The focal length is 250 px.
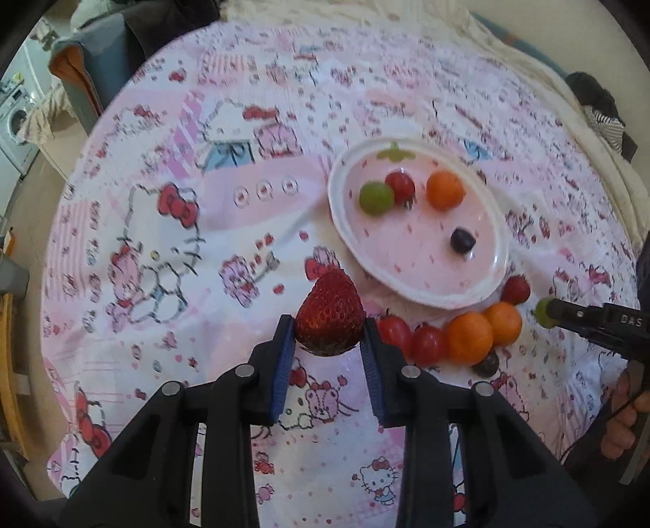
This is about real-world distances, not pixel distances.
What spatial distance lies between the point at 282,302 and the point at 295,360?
4.2 centimetres

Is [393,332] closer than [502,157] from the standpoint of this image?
Yes

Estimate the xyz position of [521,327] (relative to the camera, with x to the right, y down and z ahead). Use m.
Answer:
(0.174, 0.060, 0.167)

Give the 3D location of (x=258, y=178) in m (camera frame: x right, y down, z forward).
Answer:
(-0.061, -0.074, 0.212)

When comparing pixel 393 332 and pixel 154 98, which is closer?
pixel 393 332

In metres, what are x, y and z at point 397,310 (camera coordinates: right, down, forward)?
(0.057, 0.040, 0.193)

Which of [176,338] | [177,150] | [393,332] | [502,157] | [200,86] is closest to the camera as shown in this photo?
[176,338]

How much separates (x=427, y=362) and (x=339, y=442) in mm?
87

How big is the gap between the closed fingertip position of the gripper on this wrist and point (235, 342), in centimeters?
6.7

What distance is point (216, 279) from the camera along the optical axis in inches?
7.18

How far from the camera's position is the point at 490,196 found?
9.41 inches

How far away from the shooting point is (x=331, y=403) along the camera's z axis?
0.153 meters

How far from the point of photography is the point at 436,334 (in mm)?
169

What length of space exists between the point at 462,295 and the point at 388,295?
0.066 meters

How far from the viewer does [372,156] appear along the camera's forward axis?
0.247 meters

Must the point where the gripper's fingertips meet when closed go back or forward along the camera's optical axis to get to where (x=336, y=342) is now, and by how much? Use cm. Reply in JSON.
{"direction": "back", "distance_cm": 2.7}

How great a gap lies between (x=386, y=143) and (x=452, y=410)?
0.851ft

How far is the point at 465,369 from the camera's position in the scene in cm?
17.2

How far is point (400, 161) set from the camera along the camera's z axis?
0.851ft

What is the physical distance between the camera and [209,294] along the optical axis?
17.2cm

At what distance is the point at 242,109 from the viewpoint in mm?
254

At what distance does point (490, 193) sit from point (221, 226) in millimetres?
287

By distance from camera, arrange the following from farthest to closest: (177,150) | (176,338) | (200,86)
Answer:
(200,86) > (177,150) > (176,338)

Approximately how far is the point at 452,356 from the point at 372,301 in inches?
3.14

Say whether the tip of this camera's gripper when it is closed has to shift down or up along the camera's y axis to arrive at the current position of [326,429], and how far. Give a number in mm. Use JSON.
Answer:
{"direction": "down", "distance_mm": 81}

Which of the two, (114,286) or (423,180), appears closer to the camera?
(114,286)

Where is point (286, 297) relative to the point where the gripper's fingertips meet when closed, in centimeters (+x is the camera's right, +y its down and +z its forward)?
(-2.9, -0.8, 4.6)
